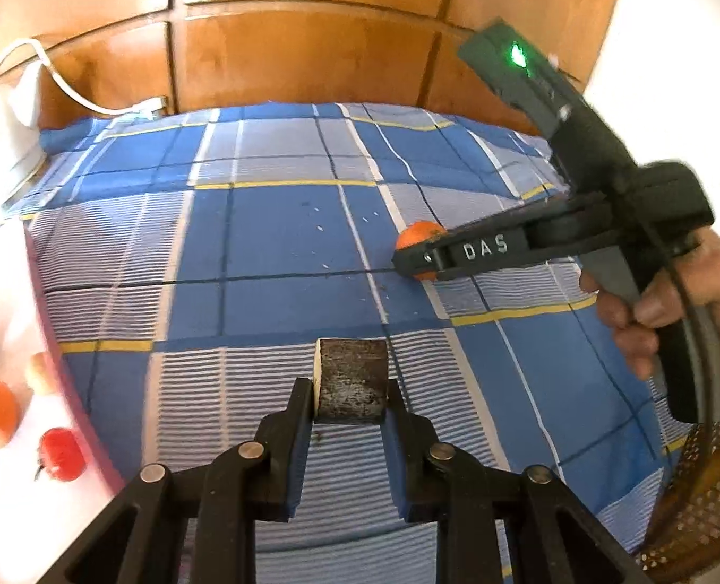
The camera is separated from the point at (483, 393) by 173 millimetres.
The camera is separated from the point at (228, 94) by 387 millimetres.
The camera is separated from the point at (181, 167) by 268 millimetres.
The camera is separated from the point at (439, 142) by 389 millimetres.
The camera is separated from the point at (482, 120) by 523 millimetres.
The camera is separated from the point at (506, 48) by 90 millimetres.
